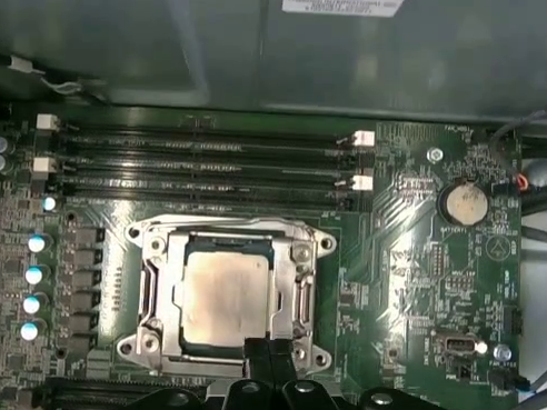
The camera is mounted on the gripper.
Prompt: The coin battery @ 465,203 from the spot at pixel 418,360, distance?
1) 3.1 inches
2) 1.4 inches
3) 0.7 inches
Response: 1

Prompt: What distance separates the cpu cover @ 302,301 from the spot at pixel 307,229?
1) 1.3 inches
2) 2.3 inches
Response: 1

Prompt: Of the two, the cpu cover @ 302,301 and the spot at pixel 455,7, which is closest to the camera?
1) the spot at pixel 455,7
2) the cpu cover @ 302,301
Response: 1

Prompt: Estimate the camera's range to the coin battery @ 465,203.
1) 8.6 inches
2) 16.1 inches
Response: 1

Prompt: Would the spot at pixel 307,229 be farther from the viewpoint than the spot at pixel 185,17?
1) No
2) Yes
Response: 2

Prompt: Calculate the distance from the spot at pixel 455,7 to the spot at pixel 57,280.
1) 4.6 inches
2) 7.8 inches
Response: 2

